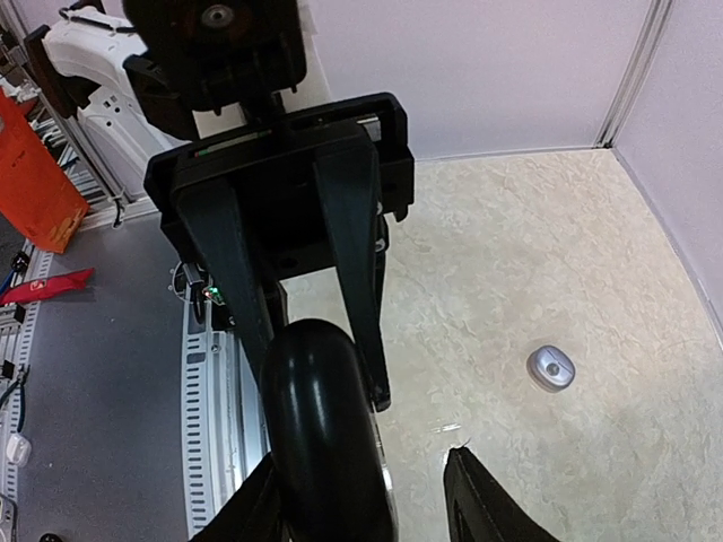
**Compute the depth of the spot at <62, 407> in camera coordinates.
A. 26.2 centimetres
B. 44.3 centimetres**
B

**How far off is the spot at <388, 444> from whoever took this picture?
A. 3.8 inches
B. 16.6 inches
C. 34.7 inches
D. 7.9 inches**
B

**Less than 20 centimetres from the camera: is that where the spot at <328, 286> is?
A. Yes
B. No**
B

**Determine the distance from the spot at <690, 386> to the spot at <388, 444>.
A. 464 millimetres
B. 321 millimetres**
A

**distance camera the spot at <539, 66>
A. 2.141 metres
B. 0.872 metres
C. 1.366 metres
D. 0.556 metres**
D

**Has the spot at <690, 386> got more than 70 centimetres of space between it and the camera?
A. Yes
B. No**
B

